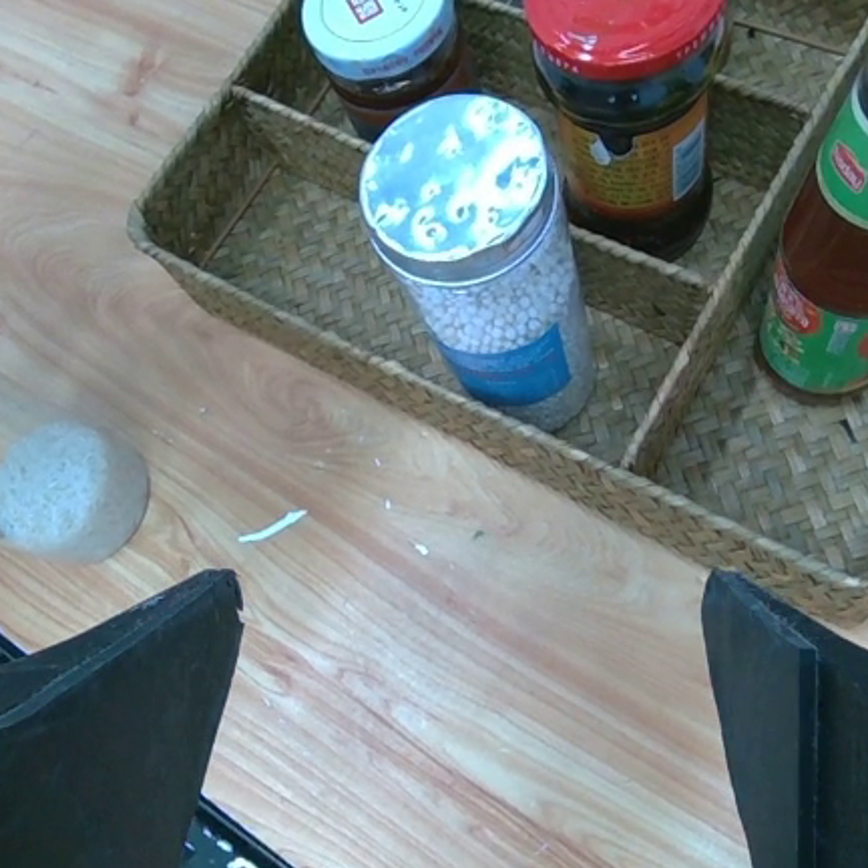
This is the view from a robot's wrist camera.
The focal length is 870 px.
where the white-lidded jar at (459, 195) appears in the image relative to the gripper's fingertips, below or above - above
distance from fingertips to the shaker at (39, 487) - 27.4 cm
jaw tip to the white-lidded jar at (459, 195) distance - 13.9 cm
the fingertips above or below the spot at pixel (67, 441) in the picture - below
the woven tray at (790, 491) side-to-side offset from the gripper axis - 12.4 cm to the right
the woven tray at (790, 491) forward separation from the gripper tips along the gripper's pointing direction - 14.4 cm
